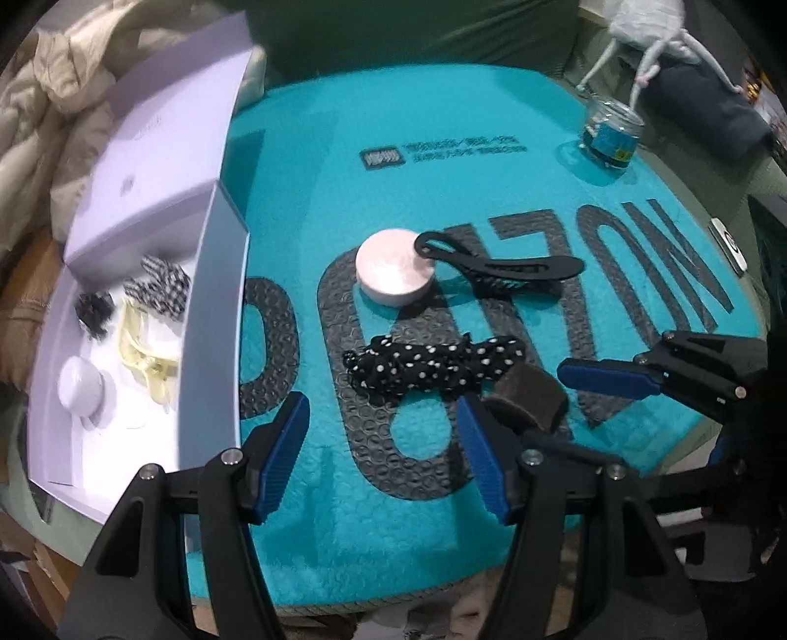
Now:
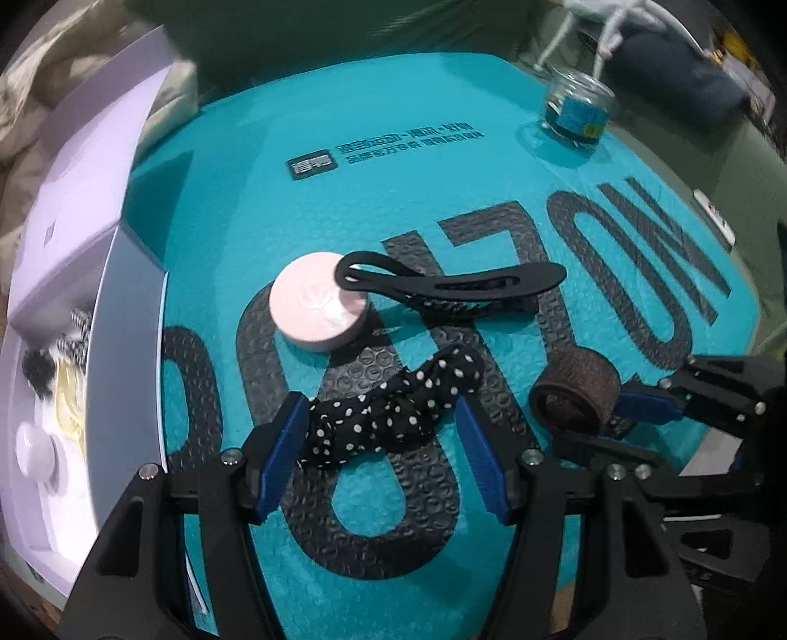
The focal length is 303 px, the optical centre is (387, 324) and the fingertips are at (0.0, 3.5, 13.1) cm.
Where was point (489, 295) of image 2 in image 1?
[524, 276]
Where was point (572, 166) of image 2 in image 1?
[601, 185]
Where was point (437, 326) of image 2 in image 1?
[484, 297]
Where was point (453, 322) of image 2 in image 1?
[496, 296]
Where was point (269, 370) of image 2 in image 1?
[345, 319]
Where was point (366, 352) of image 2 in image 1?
[428, 311]
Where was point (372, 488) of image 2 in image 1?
[426, 418]
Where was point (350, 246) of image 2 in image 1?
[420, 229]
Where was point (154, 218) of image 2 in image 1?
[233, 186]
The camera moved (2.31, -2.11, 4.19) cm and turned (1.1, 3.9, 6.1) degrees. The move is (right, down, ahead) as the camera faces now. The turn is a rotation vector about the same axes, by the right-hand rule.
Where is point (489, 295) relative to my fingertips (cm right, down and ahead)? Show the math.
In image 1: (524, 276)
Lens distortion: too large to triangulate
Depth ~ 14.0 cm
Right of the camera ~ 4.9 cm
Down from the camera ~ -1.4 cm
From the fingertips = (right, down, depth) - fingertips = (4.9, -1.4, 14.0) - (0.0, 3.5, 13.1) = (4.9, -4.9, 0.9) cm
Is that point where the fingertips would close? no
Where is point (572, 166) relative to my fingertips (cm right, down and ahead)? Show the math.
In image 1: (601, 185)
Lens distortion: too large to triangulate
Depth ~ 20.9 cm
Right of the camera ~ 16.8 cm
Down from the camera ~ -14.3 cm
From the fingertips = (right, down, depth) - fingertips = (16.8, -14.3, 20.9) - (0.0, 3.5, 13.1) = (16.8, -17.8, 7.8) cm
Is that point where the fingertips would close? no
